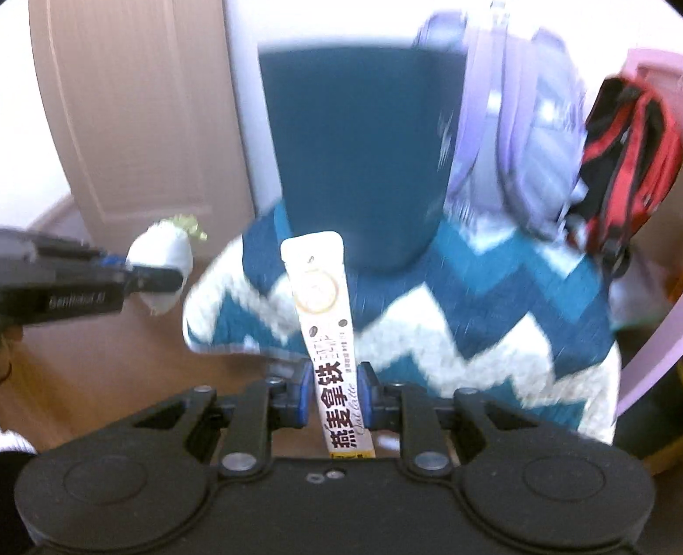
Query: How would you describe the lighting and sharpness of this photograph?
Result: Bright, hazy and somewhat blurred.
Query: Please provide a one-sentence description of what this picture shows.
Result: A black gripper holds a narrow, pale packet upright in a room with a zigzag-patterned cloth, a dark blue-green container, backpacks and a brown door, while another gripper at the left holds a white object with a green top.
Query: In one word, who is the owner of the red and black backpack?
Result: Unknown
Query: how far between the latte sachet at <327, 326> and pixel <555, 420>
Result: 491 mm
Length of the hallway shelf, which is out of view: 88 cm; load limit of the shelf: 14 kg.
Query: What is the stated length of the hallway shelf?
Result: 88 cm
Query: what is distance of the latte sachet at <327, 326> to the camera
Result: 124 mm
